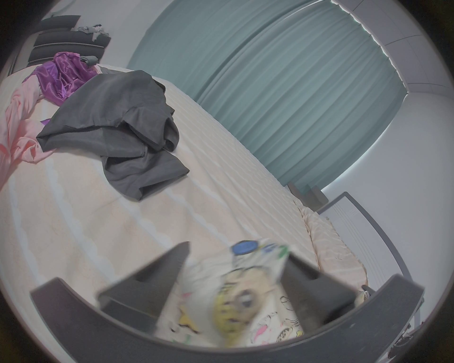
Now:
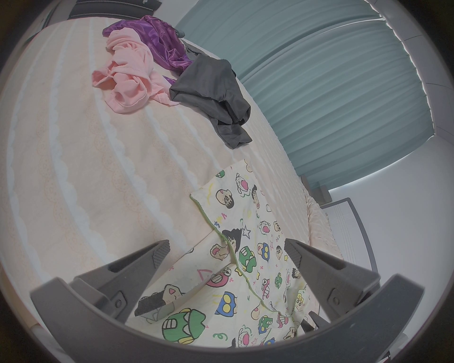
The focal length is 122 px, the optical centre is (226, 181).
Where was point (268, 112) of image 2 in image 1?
[235, 127]
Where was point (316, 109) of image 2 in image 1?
[284, 110]
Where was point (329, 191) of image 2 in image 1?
[322, 190]
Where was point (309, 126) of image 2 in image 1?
[281, 129]
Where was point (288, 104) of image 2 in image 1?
[253, 113]
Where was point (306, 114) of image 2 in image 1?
[275, 117]
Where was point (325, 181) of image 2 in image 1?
[315, 182]
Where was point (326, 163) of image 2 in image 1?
[310, 163]
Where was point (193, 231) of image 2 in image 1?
out of view
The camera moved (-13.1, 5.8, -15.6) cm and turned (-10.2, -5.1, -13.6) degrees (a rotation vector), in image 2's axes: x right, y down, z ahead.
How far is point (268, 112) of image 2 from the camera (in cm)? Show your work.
In image 1: (235, 127)
Lens distortion: too large to triangulate
Depth by eye ≈ 125.3 cm
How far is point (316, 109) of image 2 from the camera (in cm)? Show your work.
In image 1: (284, 110)
Lens distortion: too large to triangulate
Depth by eye ≈ 101.0 cm
